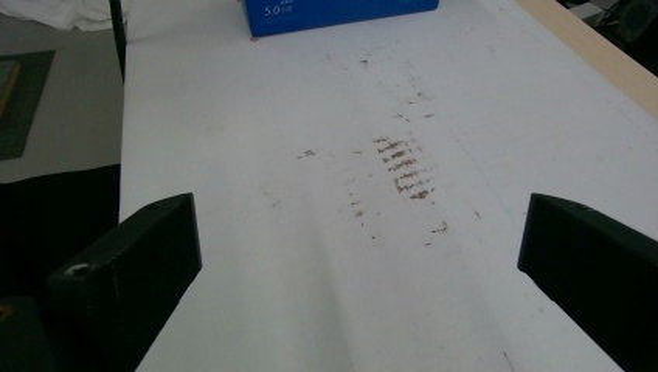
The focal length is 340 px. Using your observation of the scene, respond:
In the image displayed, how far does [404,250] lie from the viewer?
0.830ft

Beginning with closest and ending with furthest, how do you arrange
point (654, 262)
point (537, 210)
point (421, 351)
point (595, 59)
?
point (654, 262)
point (537, 210)
point (421, 351)
point (595, 59)

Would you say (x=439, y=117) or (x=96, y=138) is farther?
(x=96, y=138)

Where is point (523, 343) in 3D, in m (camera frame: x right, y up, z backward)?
(0.128, -0.102, -0.217)

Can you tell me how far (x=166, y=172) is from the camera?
0.292 meters

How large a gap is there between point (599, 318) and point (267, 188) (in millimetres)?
239

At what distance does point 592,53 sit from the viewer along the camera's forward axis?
39.1cm

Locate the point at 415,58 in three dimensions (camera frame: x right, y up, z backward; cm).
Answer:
(9.9, 14.6, -38.1)

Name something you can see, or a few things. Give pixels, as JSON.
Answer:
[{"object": "blue box", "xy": [342, 14]}]

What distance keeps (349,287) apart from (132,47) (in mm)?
371

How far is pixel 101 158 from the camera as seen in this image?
1107 millimetres

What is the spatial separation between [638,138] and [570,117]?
0.060m

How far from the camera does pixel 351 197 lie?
0.914ft

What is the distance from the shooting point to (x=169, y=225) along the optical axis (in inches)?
3.19

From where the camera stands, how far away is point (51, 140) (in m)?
1.153

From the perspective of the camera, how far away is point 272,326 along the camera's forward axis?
22.3 centimetres

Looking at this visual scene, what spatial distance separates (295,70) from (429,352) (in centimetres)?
29.7

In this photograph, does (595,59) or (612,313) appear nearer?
(612,313)
